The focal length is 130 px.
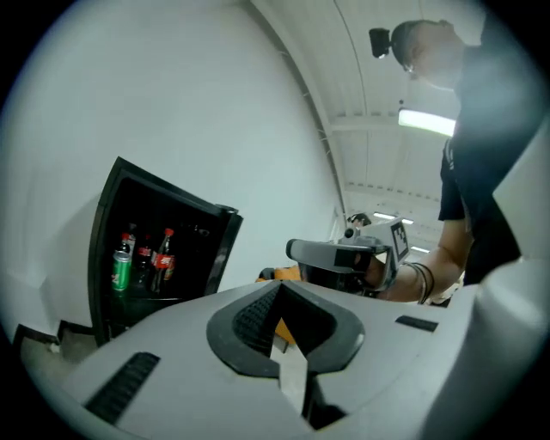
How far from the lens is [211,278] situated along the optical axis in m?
0.38

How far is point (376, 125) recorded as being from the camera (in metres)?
1.13

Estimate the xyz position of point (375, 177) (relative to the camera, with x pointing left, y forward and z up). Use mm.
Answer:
(-1962, 2149, 848)

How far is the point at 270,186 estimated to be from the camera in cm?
112.5

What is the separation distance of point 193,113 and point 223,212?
2.076ft

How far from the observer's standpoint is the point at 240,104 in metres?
0.69

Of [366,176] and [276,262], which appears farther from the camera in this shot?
[366,176]

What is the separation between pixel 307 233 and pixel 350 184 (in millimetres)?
1810

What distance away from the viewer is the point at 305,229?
189.7cm

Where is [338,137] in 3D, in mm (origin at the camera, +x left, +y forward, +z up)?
(-969, 1752, 1307)

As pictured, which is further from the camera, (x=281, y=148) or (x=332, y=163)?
(x=332, y=163)

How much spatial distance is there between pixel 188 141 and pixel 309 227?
1.84m

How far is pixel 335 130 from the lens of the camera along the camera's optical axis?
147.5cm

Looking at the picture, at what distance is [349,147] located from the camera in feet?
5.99

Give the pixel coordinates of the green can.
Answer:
[121, 268]

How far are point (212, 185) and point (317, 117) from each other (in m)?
1.75

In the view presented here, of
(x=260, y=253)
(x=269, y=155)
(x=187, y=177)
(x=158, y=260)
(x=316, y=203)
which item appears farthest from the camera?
(x=316, y=203)

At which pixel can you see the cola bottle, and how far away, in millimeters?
[161, 262], 320 millimeters

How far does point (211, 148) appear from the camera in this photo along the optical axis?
0.66 m
